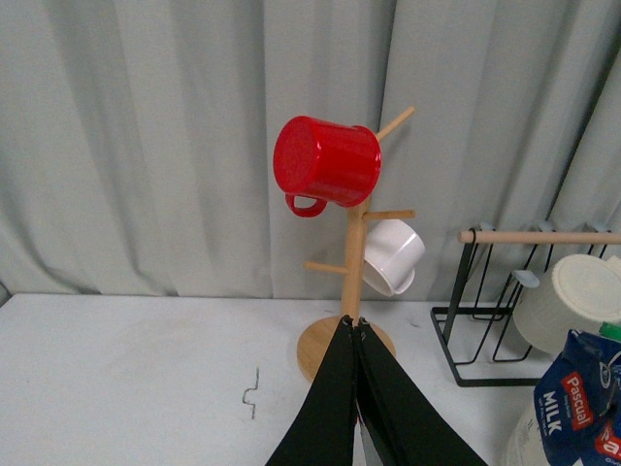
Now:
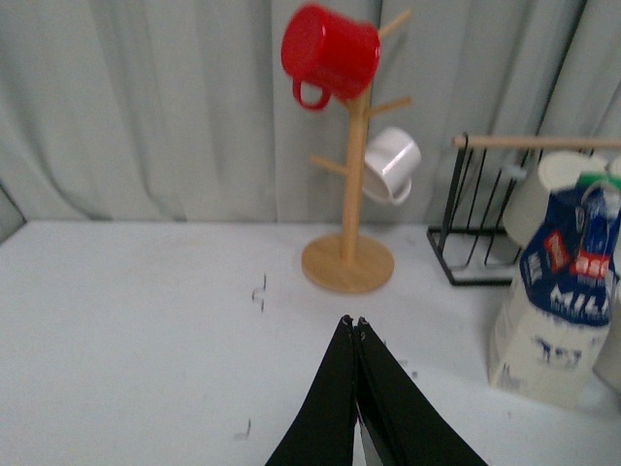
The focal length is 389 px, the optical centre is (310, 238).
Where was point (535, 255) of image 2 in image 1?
[551, 396]
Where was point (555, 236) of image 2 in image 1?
[575, 379]
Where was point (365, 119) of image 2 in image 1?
[364, 222]
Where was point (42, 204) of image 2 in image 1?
[26, 278]
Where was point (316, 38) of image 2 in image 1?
[310, 155]
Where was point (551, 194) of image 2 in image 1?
[570, 332]
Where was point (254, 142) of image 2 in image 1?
[248, 225]
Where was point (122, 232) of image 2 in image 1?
[110, 309]
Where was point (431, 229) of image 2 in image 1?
[436, 310]
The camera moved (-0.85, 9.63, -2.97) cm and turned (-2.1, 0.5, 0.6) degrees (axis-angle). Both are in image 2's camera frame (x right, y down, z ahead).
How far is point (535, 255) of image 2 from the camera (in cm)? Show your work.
Match in image 1: (551, 396)
Lens distortion: small
Without the rotation = (551, 396) rotated by (2.1, -0.5, -0.6) degrees = (545, 376)
Parallax in y = 376 - 255 = 121 px
Pixels from centre = 376 - 238 = 138 px
Depth = (focal length * move down - pixels from centre * move ahead) / parallax = (389 * 9.63 - 138 * (-2.97)) / 121 = (3746.07 - (-409.86)) / 121 = 4155.93 / 121 = 34.3 cm
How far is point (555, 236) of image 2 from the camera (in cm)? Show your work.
Match in image 1: (575, 379)
Lens distortion: small
Without the rotation = (575, 379) rotated by (2.1, -0.5, -0.6) degrees = (568, 360)
Parallax in y = 360 - 236 = 124 px
Pixels from centre = 360 - 238 = 122 px
Depth = (focal length * move down - pixels from centre * move ahead) / parallax = (389 * 9.63 - 122 * (-2.97)) / 124 = (3746.07 - (-362.34)) / 124 = 4108.41 / 124 = 33.1 cm
